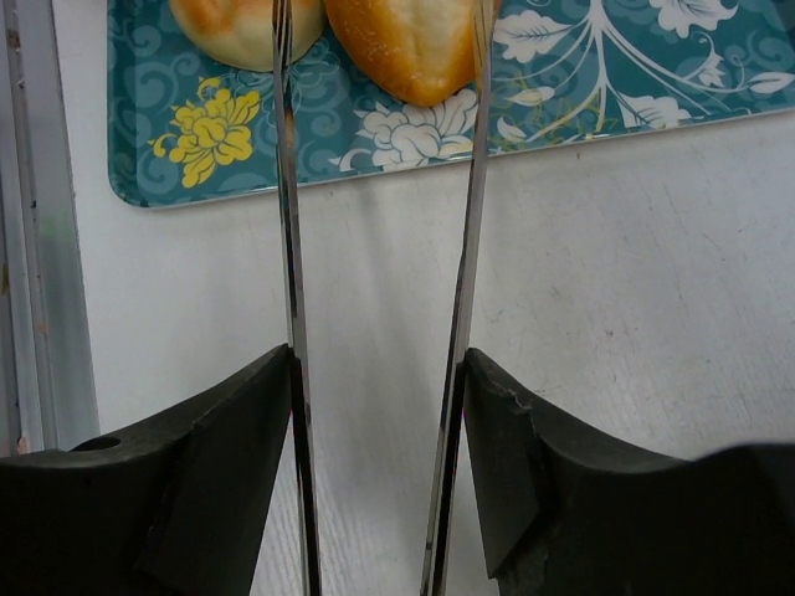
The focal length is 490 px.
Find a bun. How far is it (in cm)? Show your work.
Position in the image: (410, 44)
Edges: (348, 53), (472, 53)
Span in the image = 472 - 348 = 124 px
Physical span ~ 6.1 cm
Depth = focal length * physical span / span in the image = 490 * 6.1 / 124 = 24.1 cm
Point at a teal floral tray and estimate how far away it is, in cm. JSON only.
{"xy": [586, 68], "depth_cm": 26.3}
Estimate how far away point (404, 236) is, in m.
0.247
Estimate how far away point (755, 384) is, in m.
0.222
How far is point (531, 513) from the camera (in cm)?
7.5
